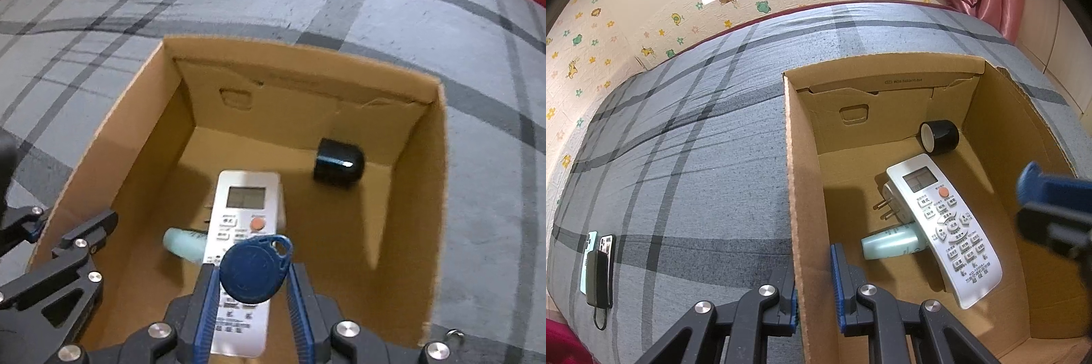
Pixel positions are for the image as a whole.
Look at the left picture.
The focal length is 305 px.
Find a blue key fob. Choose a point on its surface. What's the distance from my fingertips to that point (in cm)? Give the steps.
Where the fingertips would meet: pixel (256, 278), depth ~ 12.9 cm
Blue key fob: pixel (257, 269), depth ~ 12.9 cm
Forward = object depth - fingertip depth = 12.9 - 12.9 = 0.0 cm
Right of the fingertips ~ 0.0 cm
Down from the fingertips ~ -0.4 cm
Straight-line distance = sqrt(forward**2 + right**2 + down**2) = sqrt(0.0**2 + 0.0**2 + (-0.4)**2) = 0.4 cm
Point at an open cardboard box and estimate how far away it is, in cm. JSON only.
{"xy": [437, 197], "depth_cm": 14.2}
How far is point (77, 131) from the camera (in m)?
0.334
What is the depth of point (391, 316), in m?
0.164
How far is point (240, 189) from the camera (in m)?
0.226
